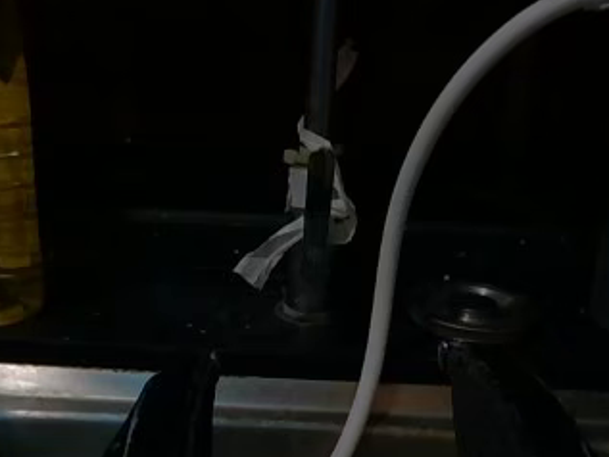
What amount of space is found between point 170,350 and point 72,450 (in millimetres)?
78

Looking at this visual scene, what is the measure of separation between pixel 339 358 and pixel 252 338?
2.14 inches

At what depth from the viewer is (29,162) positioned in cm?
44.7

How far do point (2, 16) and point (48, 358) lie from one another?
19.3cm

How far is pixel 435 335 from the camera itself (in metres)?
0.485

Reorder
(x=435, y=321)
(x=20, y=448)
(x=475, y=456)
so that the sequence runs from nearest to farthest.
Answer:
(x=475, y=456), (x=20, y=448), (x=435, y=321)

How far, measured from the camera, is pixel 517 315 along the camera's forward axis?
0.493m

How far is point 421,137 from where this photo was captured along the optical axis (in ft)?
1.268

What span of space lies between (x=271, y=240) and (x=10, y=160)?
15.9 cm

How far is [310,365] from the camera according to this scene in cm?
45.8

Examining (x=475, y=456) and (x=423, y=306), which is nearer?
(x=475, y=456)

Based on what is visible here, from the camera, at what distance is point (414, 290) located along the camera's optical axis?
0.517 metres

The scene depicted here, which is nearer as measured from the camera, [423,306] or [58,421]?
[58,421]

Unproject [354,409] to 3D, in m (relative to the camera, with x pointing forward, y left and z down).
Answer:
(0.434, -0.028, 0.101)

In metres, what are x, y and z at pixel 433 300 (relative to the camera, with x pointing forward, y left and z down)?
(0.506, -0.082, 0.046)

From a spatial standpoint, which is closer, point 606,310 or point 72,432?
point 72,432

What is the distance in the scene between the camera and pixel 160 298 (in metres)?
0.509

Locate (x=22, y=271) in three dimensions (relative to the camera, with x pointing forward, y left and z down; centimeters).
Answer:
(46.9, 17.2, 2.6)

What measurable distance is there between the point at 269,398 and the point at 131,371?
82 millimetres

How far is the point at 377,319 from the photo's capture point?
433mm

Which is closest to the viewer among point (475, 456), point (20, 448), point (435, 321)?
point (475, 456)

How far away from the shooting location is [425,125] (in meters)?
0.383

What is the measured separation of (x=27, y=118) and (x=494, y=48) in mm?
257
